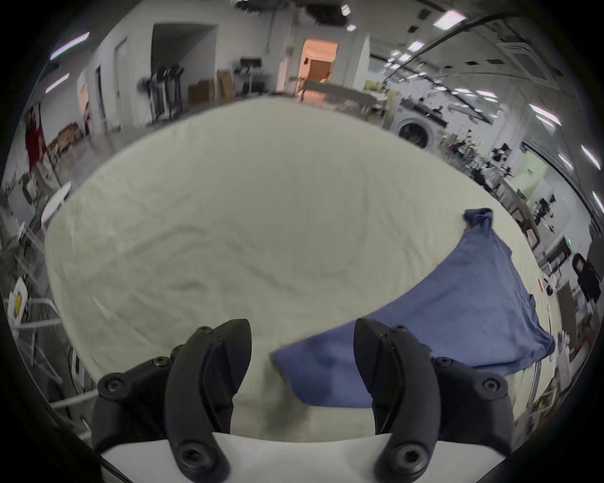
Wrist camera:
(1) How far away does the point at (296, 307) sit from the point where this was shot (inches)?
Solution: 5.8 inches
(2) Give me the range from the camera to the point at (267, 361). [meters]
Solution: 0.117 meters
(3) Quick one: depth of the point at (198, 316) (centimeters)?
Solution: 12.4 centimeters
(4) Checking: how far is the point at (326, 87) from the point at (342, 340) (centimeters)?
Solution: 204.0 centimeters
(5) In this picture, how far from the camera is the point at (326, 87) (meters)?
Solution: 1.342 meters
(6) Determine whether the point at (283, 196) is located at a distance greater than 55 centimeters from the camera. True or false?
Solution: False
